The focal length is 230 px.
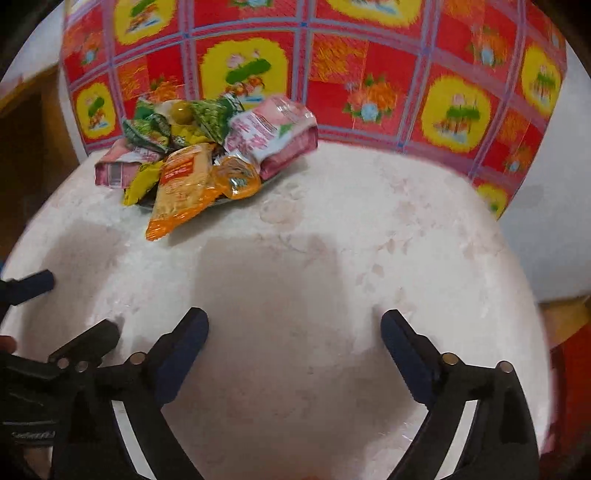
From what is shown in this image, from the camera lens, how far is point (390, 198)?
0.193m

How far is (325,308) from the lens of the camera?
0.124 meters

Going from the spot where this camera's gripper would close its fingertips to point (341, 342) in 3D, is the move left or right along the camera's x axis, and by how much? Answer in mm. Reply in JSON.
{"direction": "right", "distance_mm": 23}

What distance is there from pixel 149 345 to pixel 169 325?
18 millimetres

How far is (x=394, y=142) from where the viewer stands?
27.3 centimetres

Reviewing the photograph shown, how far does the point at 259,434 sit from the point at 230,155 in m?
0.198

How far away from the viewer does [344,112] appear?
252 mm

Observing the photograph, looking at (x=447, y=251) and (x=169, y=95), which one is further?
(x=169, y=95)

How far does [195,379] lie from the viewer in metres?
0.093

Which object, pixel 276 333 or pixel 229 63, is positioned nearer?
pixel 276 333

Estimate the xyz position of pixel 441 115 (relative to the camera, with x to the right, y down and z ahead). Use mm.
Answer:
(199, -181, 224)

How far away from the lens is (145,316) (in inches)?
4.35

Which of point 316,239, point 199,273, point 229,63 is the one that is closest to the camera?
point 199,273

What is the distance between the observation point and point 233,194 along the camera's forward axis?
14.7 centimetres

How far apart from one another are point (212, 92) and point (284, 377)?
12.72 inches

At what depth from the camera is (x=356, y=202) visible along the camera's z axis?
0.612 feet

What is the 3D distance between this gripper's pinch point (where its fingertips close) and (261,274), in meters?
0.031

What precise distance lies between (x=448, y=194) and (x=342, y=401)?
22.9 centimetres

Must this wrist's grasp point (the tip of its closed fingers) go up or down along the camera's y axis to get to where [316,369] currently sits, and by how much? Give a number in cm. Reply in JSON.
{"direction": "down", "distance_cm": 2.4}

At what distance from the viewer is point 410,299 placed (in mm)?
127

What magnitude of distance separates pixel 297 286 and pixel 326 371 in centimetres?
5.2

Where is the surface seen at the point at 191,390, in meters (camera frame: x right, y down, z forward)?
(-0.053, 0.072, 0.088)

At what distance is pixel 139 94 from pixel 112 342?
1.132 ft

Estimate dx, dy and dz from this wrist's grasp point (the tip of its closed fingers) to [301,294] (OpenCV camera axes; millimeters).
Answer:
(2, -9, 0)

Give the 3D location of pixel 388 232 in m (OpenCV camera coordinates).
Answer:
(0.071, -0.012, 0.165)

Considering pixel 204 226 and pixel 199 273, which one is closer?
pixel 199 273

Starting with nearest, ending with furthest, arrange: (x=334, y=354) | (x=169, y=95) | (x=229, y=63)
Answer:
(x=334, y=354) → (x=229, y=63) → (x=169, y=95)
